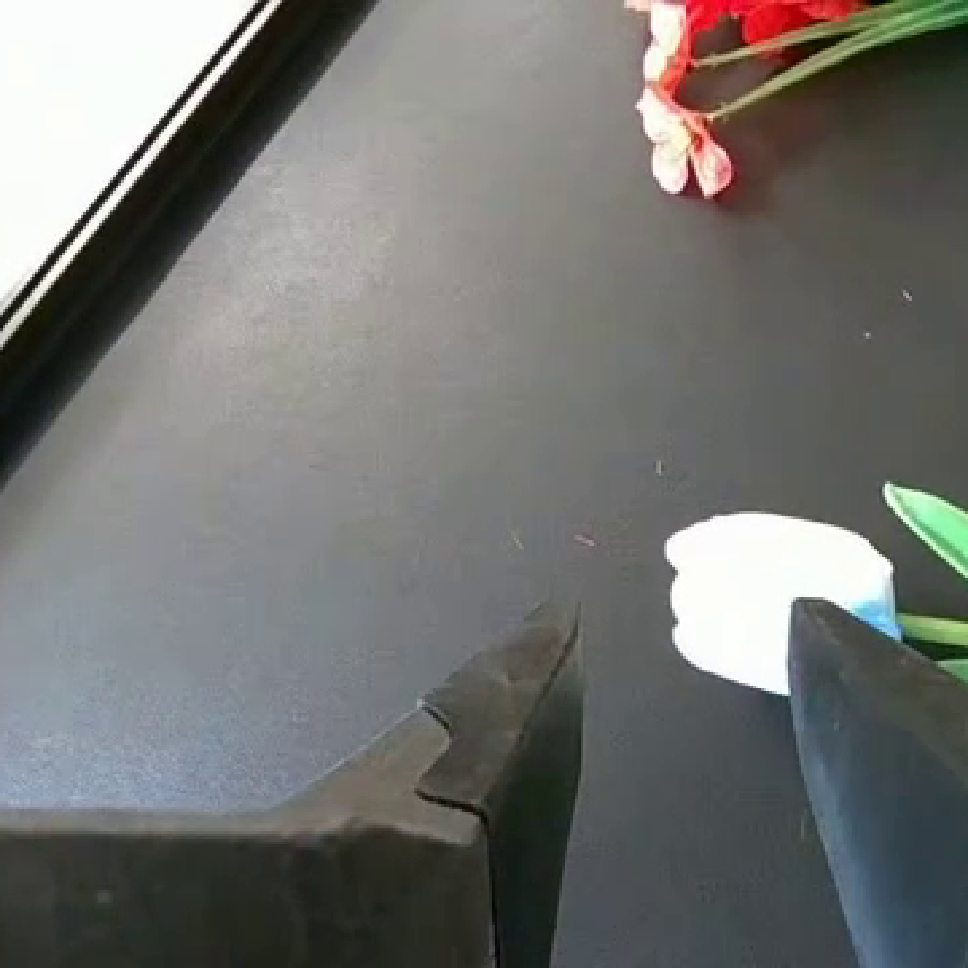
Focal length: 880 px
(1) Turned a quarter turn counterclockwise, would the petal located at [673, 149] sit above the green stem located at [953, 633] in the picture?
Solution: No
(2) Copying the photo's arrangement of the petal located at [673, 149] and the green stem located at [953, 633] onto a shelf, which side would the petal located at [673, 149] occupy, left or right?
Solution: Left
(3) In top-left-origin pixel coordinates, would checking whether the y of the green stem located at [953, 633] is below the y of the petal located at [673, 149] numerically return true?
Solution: No
